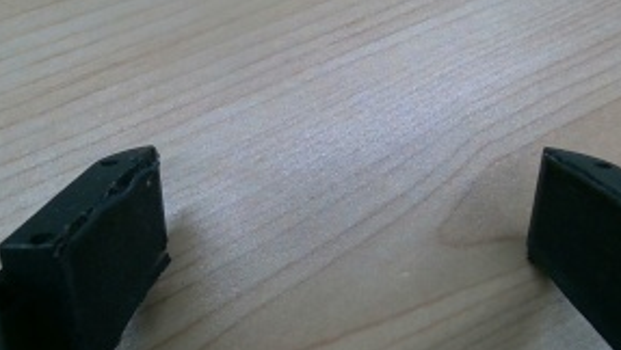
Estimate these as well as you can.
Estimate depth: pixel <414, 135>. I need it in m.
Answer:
0.116 m
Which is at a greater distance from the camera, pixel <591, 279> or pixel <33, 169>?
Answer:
pixel <33, 169>
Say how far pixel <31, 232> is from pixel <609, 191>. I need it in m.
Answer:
0.083 m
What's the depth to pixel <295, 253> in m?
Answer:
0.103 m
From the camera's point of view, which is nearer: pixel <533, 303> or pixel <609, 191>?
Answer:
pixel <609, 191>
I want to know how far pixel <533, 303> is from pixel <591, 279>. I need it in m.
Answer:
0.025 m
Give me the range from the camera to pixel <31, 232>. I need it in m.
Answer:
0.062 m
